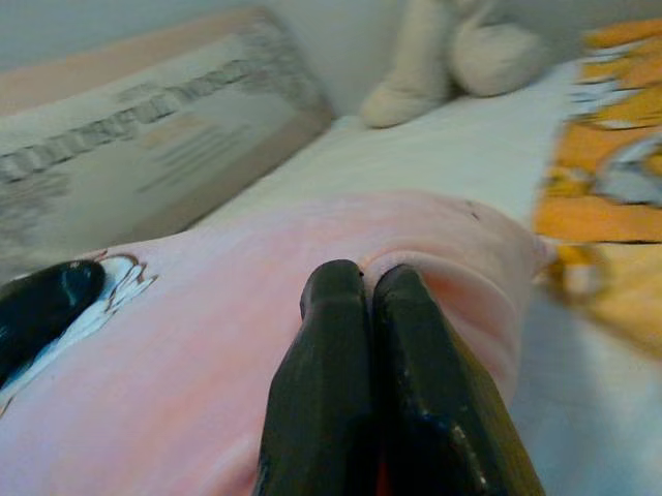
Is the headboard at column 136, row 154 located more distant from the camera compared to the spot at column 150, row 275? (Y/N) Y
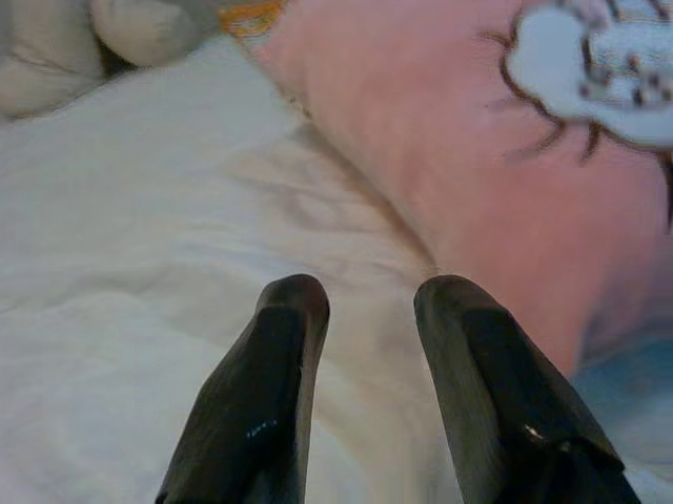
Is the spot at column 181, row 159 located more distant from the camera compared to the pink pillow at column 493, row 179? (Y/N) Y
